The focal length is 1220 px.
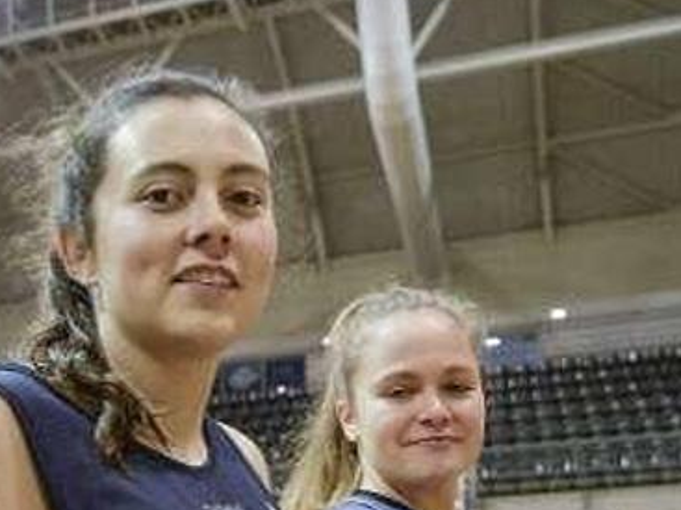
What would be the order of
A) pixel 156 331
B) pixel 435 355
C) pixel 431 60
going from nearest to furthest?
pixel 156 331, pixel 435 355, pixel 431 60

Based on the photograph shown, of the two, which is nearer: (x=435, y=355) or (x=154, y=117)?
(x=154, y=117)

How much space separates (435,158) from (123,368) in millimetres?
15016

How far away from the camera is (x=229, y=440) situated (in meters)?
1.52

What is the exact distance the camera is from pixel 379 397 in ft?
6.85

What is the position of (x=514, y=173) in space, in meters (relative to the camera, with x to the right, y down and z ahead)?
(2.20, -1.06, 16.50)

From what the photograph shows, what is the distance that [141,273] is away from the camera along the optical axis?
1352mm

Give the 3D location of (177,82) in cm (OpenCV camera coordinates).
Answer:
(-21, -21, 150)

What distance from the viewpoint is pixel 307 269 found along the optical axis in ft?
56.9

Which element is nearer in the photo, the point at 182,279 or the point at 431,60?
the point at 182,279

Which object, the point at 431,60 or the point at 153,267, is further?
the point at 431,60

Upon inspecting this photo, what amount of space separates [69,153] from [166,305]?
12.2 inches

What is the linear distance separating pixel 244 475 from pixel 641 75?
1456 centimetres

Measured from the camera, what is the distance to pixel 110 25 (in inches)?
512

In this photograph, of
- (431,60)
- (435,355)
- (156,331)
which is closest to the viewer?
(156,331)

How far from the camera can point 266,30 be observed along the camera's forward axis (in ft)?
45.6

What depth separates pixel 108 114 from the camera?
1.49 metres

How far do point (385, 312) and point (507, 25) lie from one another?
12605mm

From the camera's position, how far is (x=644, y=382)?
16.0 meters

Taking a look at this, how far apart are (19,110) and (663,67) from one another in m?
7.70

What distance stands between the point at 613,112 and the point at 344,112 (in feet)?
11.0

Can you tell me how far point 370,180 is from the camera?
16.3m

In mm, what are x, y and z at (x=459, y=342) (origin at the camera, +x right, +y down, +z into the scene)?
(197, 152, 2164)
